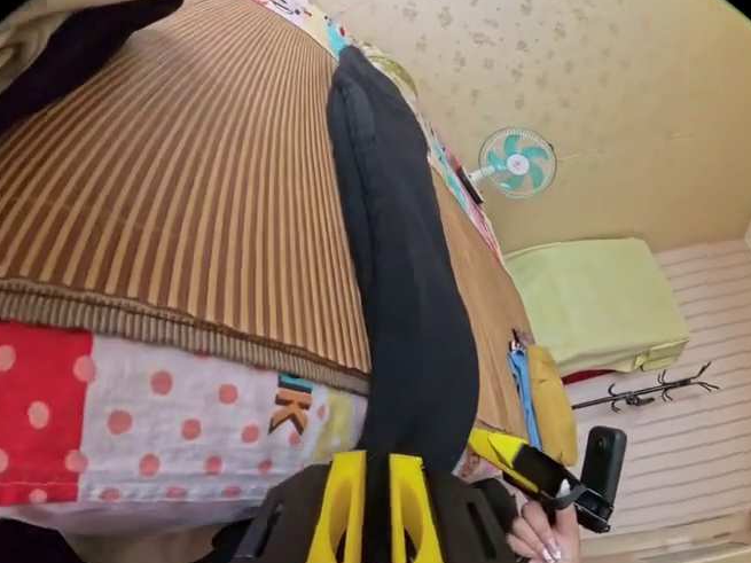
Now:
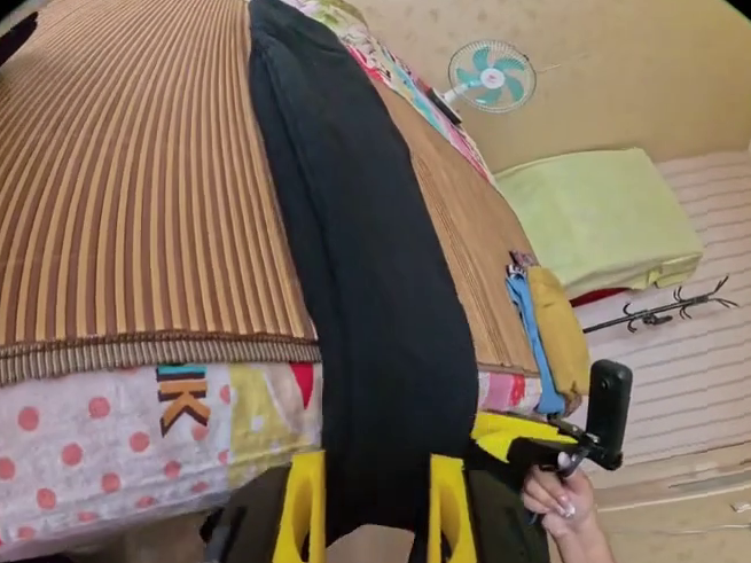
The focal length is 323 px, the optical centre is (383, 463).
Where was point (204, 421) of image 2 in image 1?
[301, 430]
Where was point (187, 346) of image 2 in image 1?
[304, 364]
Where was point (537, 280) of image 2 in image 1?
[535, 357]
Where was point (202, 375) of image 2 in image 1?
[309, 391]
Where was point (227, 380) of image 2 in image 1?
[325, 400]
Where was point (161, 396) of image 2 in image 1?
[277, 399]
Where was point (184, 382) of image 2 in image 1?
[296, 393]
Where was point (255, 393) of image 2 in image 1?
[340, 416]
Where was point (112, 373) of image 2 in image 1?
[248, 367]
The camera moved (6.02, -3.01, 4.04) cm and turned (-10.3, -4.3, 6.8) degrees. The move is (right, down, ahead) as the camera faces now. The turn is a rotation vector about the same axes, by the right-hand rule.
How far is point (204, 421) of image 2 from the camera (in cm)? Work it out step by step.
In image 1: (301, 430)
Lens distortion: too large to triangulate
Estimated depth ≈ 17.1 cm
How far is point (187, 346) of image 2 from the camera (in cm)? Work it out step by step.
In image 1: (304, 364)
Lens distortion: too large to triangulate
Estimated depth ≈ 14.9 cm
